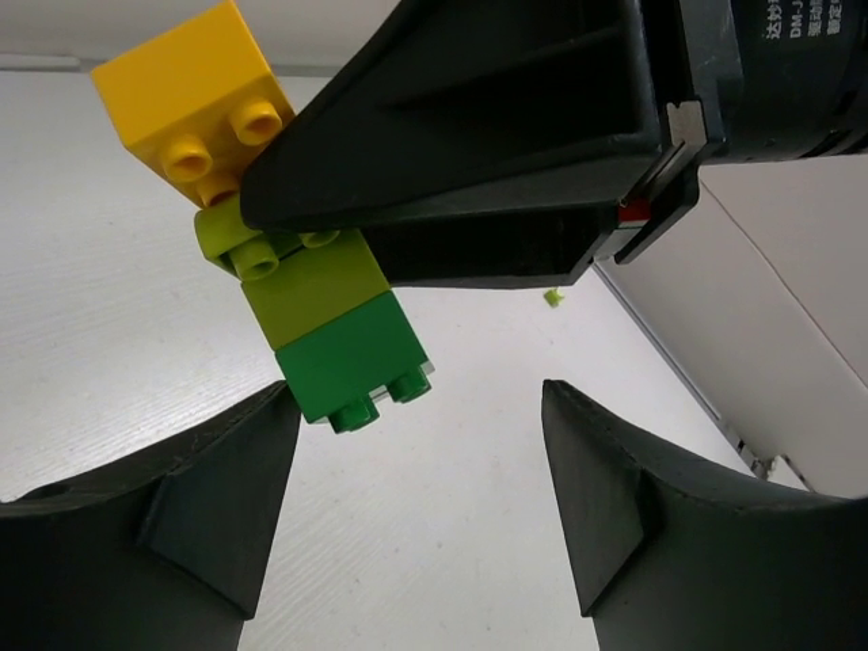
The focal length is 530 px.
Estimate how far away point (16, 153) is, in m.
0.35
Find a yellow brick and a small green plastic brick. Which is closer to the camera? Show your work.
Yellow brick: at (194, 101), depth ≈ 10.0 cm
Small green plastic brick: at (366, 351), depth ≈ 12.0 cm
Compare the depths: 10.0 < 12.0
Answer: yellow brick
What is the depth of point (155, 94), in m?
0.10
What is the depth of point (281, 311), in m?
0.12
